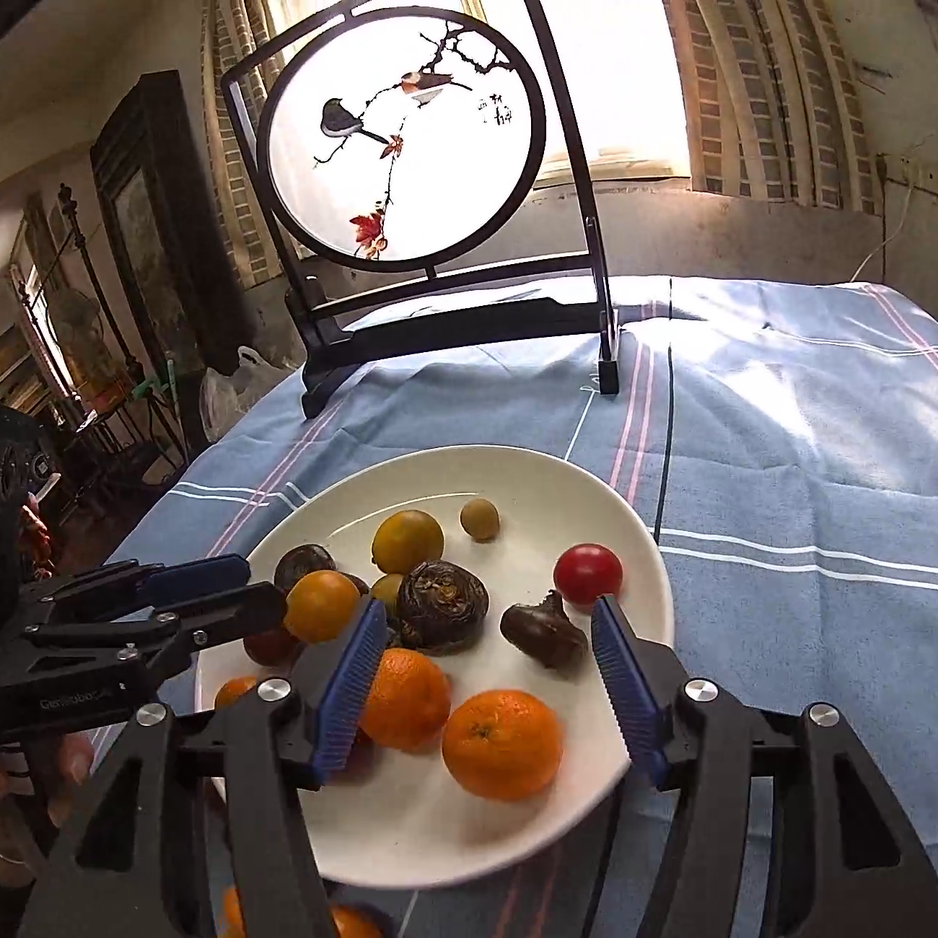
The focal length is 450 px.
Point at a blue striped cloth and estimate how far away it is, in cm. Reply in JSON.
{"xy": [861, 545], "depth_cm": 19.0}
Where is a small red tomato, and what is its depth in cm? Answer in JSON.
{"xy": [589, 571], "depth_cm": 19.5}
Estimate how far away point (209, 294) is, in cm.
123.5
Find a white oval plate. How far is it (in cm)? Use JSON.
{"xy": [405, 828], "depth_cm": 14.6}
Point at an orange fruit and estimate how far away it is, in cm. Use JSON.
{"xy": [501, 737], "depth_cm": 13.9}
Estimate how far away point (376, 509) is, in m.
0.298
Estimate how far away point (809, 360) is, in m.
0.336
